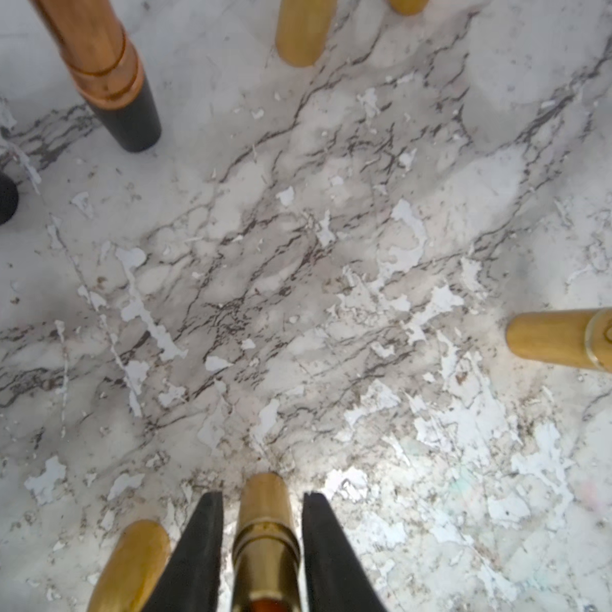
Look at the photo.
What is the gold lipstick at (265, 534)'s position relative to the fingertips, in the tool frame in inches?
right by 0.1 in, down by 0.0 in, back by 0.3 in
